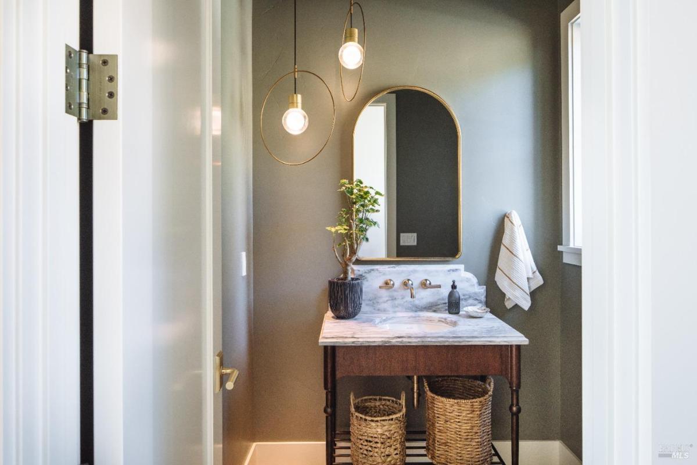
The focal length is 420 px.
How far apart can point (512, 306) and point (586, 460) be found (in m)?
1.68

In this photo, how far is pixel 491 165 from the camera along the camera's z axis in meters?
2.32

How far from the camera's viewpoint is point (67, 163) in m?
0.53

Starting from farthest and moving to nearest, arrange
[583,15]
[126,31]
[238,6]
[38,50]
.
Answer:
[238,6], [583,15], [126,31], [38,50]

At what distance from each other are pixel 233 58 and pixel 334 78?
0.63 m

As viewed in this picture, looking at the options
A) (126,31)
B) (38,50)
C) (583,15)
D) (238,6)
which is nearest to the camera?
(38,50)

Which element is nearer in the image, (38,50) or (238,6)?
(38,50)

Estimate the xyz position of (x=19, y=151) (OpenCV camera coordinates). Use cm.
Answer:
(-37, -9, 47)

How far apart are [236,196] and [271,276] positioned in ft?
1.86

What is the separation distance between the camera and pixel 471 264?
2328 millimetres

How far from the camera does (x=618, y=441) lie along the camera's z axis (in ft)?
2.06

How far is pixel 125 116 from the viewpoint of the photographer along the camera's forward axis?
1.94ft

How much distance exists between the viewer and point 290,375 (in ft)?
7.63

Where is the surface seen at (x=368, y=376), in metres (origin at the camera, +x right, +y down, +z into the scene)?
(0.11, 0.81, 2.36)

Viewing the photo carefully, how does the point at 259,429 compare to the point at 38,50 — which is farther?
the point at 259,429

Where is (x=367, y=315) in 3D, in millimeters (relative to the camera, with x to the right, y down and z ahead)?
(102, 435, 2195)

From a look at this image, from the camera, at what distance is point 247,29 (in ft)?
7.18

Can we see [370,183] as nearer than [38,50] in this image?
No

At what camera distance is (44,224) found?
50 cm

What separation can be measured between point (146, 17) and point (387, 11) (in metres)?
1.94

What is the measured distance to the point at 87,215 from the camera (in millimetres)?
583

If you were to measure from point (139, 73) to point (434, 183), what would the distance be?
1.86 m

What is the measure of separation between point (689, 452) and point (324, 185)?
1.92 metres
